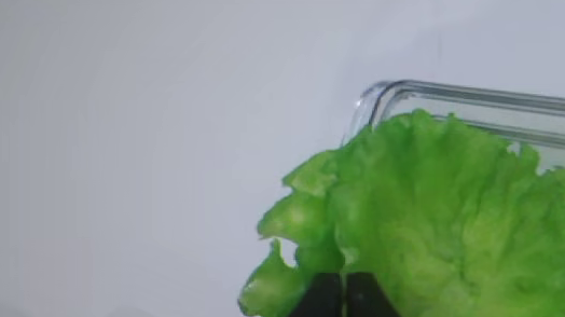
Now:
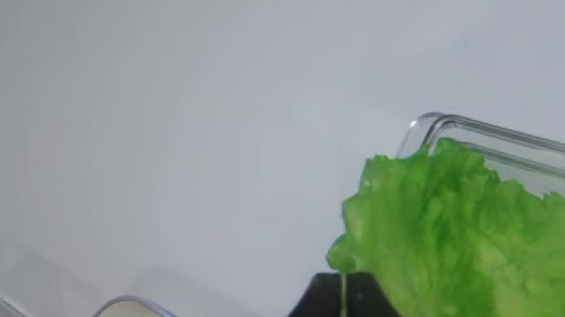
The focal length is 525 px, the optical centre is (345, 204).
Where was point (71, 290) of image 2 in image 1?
out of view
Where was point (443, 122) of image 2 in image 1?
[394, 92]
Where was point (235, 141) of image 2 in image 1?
[191, 151]
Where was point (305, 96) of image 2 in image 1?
[261, 88]
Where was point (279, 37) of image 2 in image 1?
[229, 24]
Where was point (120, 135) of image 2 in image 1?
[75, 160]
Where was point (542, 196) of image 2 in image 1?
[545, 173]
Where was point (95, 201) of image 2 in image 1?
[55, 237]
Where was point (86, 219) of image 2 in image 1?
[48, 259]
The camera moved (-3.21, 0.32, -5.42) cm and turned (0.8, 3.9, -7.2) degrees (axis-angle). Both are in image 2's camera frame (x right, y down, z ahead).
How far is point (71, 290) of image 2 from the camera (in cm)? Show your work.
In image 1: out of view, so can't triangulate
Estimated depth ≈ 37.0 cm
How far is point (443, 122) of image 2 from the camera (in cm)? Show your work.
In image 1: (394, 92)
Lens distortion: small
With the camera's turn undone = (394, 92) rotated by (-0.8, -3.9, 7.2) degrees = (371, 105)
Shift in x = 371 - 443 = -72 px
Pixels from centre = 371 - 345 = 26 px
Depth = (focal length * move right - pixels from centre * move ahead) / shift = (525 * (-3.21) - 26 * (-5.42)) / (-72) = (-1685.25 - (-140.92)) / (-72) = -1544.33 / (-72) = 21.4 cm
